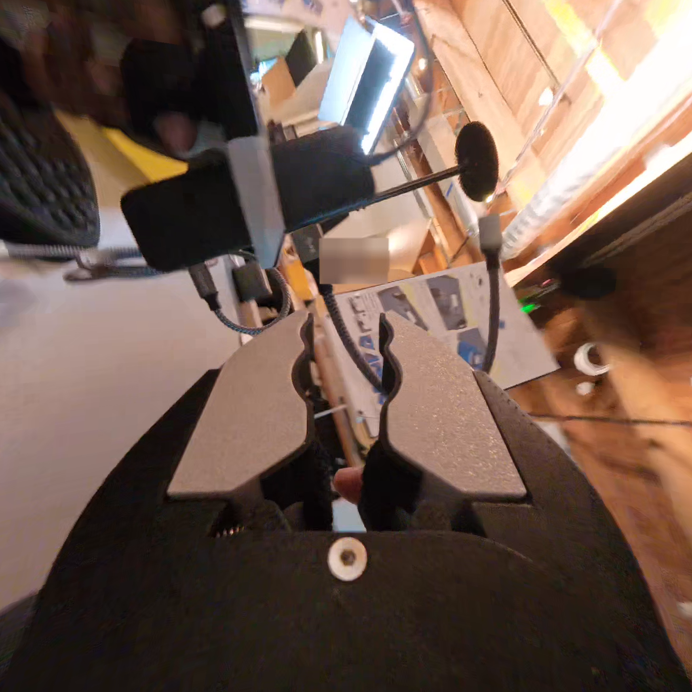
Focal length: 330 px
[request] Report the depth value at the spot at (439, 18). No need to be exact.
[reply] The depth is 362 cm.
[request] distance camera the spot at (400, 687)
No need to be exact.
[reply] The spot at (400, 687) sits about 4 cm away.
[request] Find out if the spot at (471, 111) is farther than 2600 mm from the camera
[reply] Yes.
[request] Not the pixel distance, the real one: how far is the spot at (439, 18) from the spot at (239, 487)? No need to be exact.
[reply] Looks like 534 cm.
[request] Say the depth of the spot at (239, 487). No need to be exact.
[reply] That's 6 cm.
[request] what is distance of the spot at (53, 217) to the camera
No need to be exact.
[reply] It's about 19 cm away.
